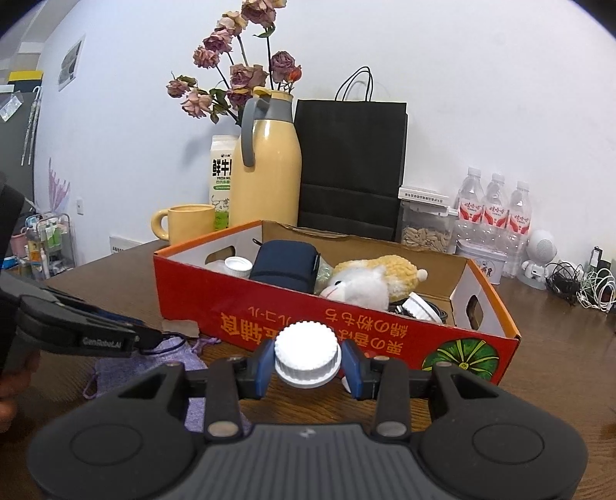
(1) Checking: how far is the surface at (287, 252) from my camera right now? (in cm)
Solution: 31.6 cm
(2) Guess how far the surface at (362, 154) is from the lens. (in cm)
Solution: 54.0 cm
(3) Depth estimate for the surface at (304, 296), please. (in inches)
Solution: 8.0 in
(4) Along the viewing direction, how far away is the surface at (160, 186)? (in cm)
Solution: 91.2 cm
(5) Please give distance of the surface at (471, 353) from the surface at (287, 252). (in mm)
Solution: 214 mm
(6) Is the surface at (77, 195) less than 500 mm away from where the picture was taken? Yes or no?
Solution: no
